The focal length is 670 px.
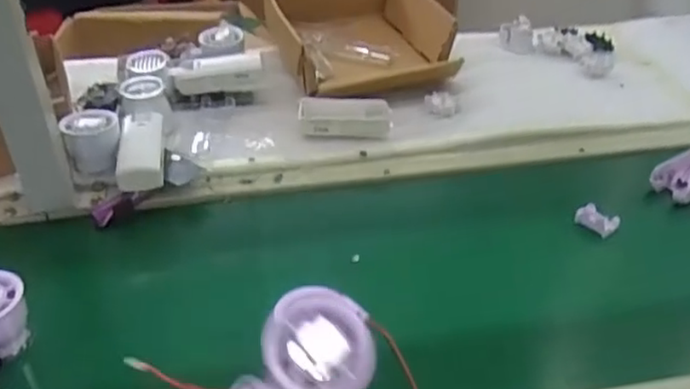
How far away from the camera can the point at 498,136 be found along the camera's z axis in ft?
2.638

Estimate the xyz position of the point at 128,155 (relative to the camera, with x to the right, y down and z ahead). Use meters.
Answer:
(-0.224, -0.040, 0.687)

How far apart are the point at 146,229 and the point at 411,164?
0.297m

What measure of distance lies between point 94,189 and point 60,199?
4.4 centimetres

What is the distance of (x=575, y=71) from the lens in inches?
36.38

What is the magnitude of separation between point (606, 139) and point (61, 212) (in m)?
0.622

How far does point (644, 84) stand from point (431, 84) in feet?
0.962

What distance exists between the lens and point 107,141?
690 mm

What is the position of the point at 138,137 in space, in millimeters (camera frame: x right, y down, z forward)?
(-219, -60, 707)

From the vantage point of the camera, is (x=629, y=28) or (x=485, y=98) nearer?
(x=485, y=98)

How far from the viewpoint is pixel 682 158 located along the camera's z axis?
28.63 inches

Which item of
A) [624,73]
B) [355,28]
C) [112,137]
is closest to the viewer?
[112,137]

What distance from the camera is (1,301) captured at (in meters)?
0.520

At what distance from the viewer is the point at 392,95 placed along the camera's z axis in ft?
2.729

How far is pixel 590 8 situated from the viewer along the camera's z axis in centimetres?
115.9

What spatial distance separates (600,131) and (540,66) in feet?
0.551

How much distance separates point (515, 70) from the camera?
93.6 cm

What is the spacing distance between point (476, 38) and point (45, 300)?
69.1 cm

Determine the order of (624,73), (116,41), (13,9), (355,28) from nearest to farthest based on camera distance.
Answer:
(13,9)
(624,73)
(355,28)
(116,41)

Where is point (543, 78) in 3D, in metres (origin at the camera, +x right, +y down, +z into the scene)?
(0.277, -0.161, 0.931)

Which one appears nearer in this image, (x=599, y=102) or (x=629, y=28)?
(x=599, y=102)

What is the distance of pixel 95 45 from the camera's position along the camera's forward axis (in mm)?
1306

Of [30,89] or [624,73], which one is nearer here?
[30,89]
